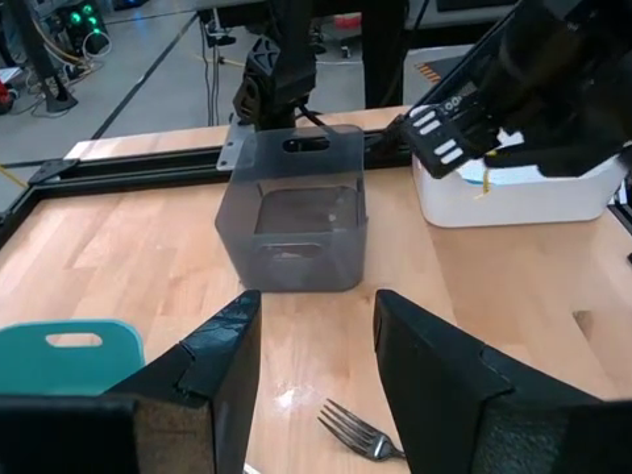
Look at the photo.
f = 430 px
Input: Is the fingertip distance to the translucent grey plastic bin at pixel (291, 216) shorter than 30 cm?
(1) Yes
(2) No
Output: 2
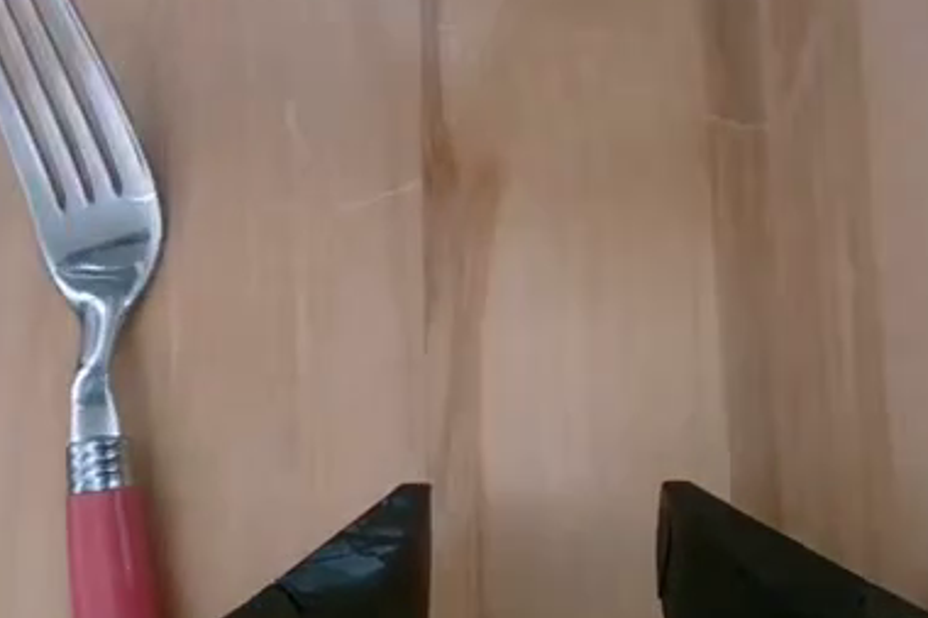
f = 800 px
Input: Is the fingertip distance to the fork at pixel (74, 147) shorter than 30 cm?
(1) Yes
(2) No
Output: 1
